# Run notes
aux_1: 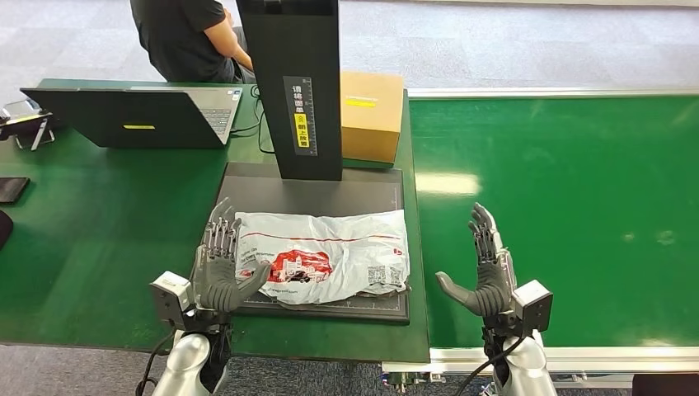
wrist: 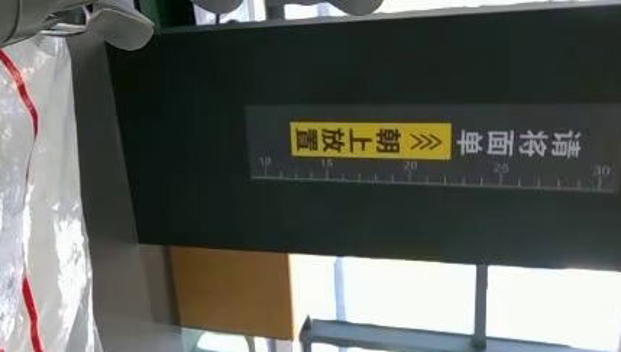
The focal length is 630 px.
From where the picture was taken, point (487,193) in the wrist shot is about thirty-four centimetres away.
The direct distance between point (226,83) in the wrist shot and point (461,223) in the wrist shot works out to fifteen centimetres.
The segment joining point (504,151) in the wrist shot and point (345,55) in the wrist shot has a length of nine centimetres.
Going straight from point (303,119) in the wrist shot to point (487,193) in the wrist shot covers ten centimetres.
